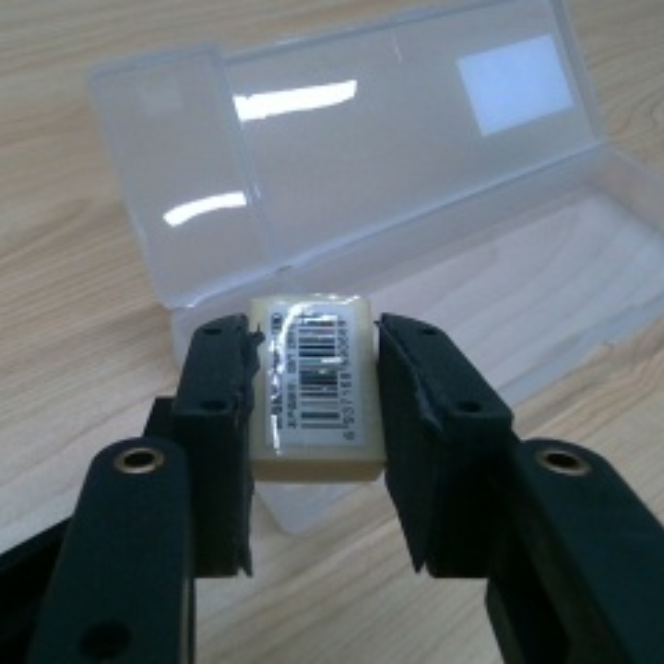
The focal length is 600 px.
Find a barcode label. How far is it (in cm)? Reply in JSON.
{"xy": [319, 388], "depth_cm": 10.1}
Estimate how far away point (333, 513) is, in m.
0.168
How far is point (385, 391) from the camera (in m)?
0.096
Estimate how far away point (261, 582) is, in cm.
15.5
